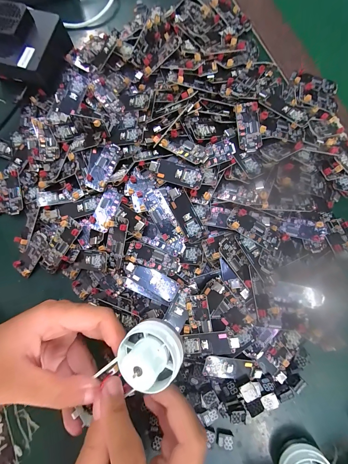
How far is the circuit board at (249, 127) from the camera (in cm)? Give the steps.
Endpoints: (245, 102), (251, 152)
Physical size ≈ 4.6 cm
Apparent size = sqrt((251 - 245)^2 + (152 - 102)^2) = 50 px
Focal length ≈ 230 px
Depth = focal length * physical size / apparent size = 230 * 4.6 / 50 = 21.2 cm
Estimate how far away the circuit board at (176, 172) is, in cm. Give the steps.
Endpoints: (149, 165), (202, 181)
Physical size ≈ 5.0 cm
Apparent size = sqrt((202 - 149)^2 + (181 - 165)^2) = 55 px
Depth = focal length * physical size / apparent size = 230 * 5.0 / 55 = 20.9 cm
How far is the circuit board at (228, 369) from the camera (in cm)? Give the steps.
Endpoints: (203, 365), (262, 373)
Physical size ≈ 5.1 cm
Apparent size = sqrt((262 - 203)^2 + (373 - 365)^2) = 60 px
Depth = focal length * physical size / apparent size = 230 * 5.1 / 60 = 19.6 cm
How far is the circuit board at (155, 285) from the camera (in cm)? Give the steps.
Endpoints: (126, 265), (175, 296)
Physical size ≈ 5.3 cm
Apparent size = sqrt((175 - 126)^2 + (296 - 265)^2) = 58 px
Depth = focal length * physical size / apparent size = 230 * 5.3 / 58 = 21.0 cm
